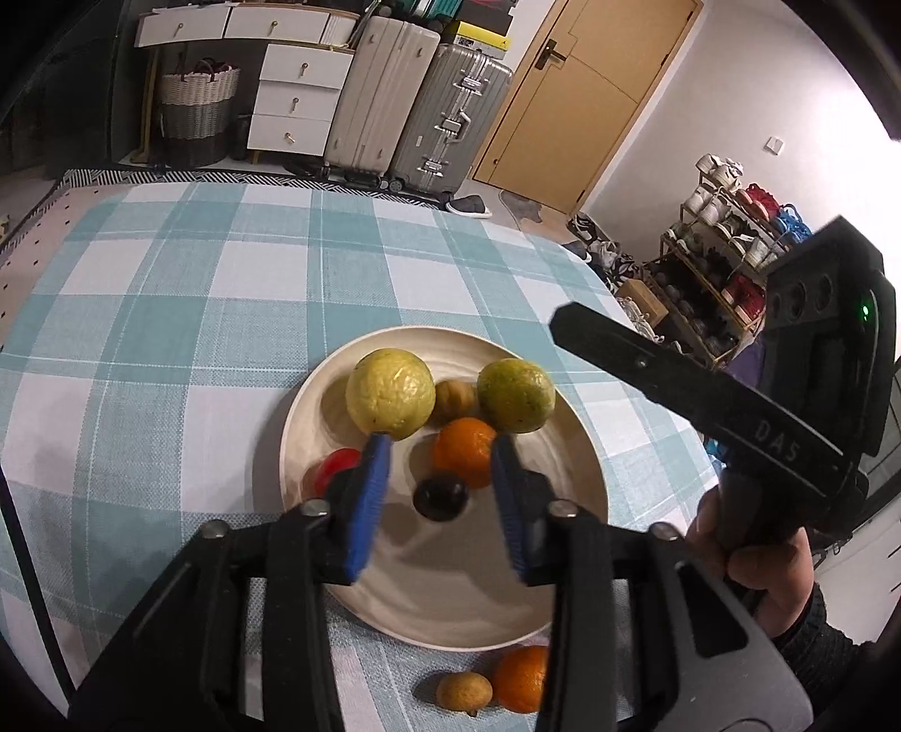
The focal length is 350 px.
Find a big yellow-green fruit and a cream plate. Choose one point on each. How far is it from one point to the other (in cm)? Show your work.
Big yellow-green fruit: at (389, 394), depth ≈ 20.6 cm
Cream plate: at (436, 585), depth ≈ 18.5 cm
Gap across the image ≈ 12.7 cm
Depth gap = 20.6 − 18.5 = 2.1 cm
Distance = √(gap across the image² + depth gap²) = √(12.7² + 2.1²) = 12.9 cm
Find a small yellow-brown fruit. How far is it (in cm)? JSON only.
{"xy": [455, 397], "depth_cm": 26.3}
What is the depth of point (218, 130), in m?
1.23
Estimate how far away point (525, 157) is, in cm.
230.1
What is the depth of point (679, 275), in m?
1.84
